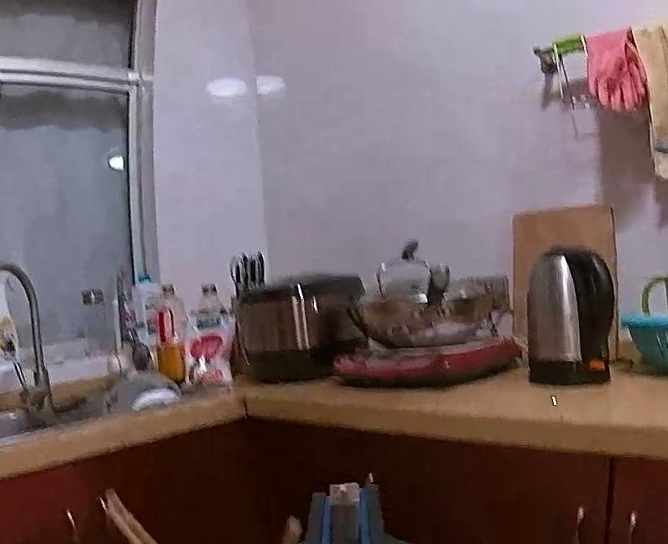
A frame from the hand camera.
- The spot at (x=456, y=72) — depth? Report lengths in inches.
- 51.3 in
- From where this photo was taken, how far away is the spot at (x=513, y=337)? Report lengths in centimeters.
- 106.1 cm
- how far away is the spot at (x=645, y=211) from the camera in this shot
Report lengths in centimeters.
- 96.9 cm
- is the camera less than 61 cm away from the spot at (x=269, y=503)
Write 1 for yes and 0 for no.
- 0
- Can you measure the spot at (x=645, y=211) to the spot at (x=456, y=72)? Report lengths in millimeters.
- 628 mm
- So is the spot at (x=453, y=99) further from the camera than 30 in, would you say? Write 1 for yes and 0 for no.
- 1
